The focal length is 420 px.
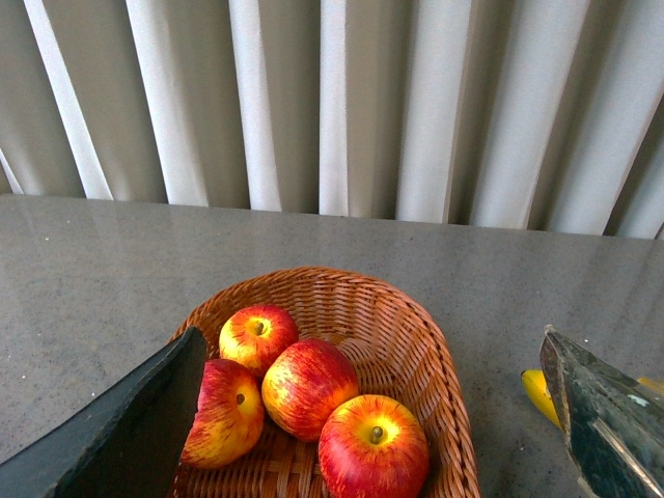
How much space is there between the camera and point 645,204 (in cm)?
63.8

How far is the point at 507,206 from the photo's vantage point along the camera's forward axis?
663mm

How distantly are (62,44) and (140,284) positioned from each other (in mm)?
362

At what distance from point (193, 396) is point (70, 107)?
0.709 metres

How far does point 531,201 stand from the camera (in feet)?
2.168

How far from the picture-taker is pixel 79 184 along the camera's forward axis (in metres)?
0.777

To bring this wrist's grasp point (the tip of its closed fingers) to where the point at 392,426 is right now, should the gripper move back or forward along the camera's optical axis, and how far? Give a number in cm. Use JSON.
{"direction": "forward", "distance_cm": 16.3}

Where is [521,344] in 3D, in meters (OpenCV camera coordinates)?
(0.208, 0.099, 0.450)

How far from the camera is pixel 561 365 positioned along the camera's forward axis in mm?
90

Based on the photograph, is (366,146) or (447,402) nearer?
(447,402)

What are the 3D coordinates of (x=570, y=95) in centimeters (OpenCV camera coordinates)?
(33.3, -22.1, 57.1)

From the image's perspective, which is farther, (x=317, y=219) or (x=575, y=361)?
(x=317, y=219)

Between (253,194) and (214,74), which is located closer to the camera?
(214,74)

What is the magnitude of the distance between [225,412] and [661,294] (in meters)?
0.566

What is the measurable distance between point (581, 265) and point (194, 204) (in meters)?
0.630

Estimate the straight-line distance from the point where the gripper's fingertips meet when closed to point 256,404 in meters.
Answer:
0.235

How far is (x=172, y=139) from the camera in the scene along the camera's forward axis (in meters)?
0.654

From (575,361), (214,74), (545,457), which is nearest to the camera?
(575,361)

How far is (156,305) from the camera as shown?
50.1 centimetres

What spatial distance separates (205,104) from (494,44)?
426 millimetres

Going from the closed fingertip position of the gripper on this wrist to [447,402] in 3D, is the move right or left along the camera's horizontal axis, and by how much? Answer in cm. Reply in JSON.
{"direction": "right", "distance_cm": 7.3}

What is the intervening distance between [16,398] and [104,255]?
25.7cm

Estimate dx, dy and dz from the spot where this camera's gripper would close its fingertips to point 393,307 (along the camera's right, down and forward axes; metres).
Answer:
(0.051, 0.029, 0.298)

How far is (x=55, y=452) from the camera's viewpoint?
0.061 metres

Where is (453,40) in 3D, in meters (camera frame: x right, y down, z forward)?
(0.157, -0.275, 0.528)

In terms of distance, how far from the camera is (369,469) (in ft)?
0.786

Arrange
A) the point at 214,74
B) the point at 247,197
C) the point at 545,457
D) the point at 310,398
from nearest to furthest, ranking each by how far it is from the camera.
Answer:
1. the point at 310,398
2. the point at 545,457
3. the point at 214,74
4. the point at 247,197
